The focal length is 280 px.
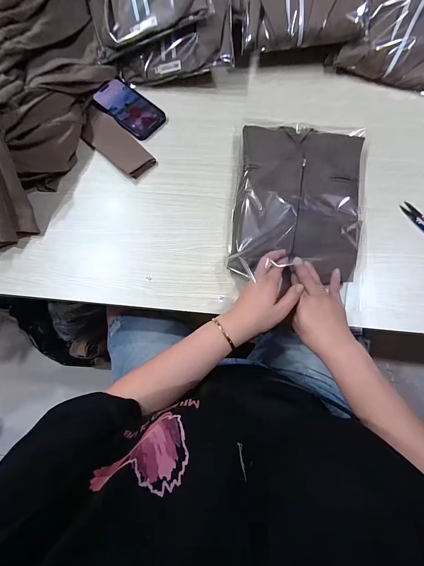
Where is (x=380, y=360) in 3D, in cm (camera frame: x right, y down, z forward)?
(71.3, 33.0, 117.7)

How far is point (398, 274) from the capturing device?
19.48 inches

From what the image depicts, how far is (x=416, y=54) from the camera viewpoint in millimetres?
569

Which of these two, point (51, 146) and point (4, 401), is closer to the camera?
point (51, 146)

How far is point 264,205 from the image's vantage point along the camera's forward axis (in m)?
0.48

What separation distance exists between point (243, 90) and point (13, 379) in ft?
4.52

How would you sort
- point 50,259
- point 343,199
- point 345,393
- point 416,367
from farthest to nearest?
point 416,367 > point 50,259 > point 343,199 > point 345,393

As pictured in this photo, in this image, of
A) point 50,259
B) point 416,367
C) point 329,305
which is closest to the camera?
point 329,305

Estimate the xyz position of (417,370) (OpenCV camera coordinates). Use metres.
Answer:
(0.858, 0.366, 1.159)

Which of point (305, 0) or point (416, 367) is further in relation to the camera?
point (416, 367)

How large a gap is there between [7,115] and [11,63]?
0.342 ft

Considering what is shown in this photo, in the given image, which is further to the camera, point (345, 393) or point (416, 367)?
point (416, 367)

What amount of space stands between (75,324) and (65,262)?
0.42 m

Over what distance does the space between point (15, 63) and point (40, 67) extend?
4.0 centimetres

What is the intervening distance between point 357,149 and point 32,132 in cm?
59.1

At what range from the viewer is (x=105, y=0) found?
561 mm

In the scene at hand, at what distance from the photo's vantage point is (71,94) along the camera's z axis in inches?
21.86

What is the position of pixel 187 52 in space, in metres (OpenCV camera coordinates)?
(-0.051, -0.475, 0.572)

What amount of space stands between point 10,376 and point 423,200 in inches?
60.85

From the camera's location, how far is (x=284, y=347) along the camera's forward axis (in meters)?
0.57

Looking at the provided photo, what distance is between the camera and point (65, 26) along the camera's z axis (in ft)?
1.76

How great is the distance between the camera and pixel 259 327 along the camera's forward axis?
42.0 centimetres

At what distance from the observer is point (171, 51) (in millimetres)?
574
